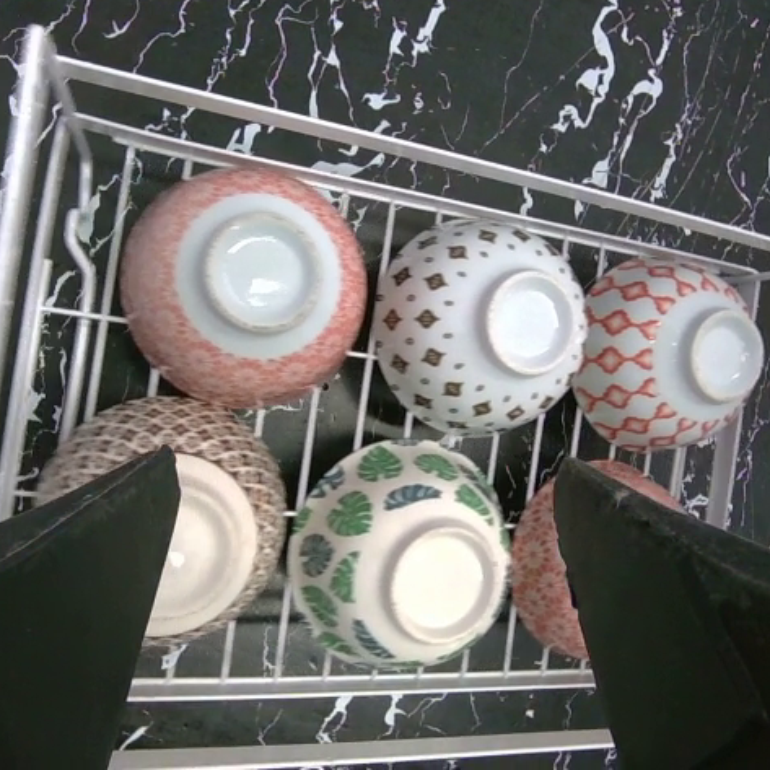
Q: quick one: does the pink bowl at pixel [547, 611] move right or left to get to the brown-patterned bowl at pixel [228, 534]?
A: Left.
Q: Hey, the place where the brown-patterned bowl at pixel [228, 534] is: how would the white bowl at pixel [399, 549] have to move to get there, in the camera's left/right, up/down and forward/back? I need it in centimetres.
A: Left 6.9 centimeters, up 1.1 centimeters and back 2.1 centimeters.
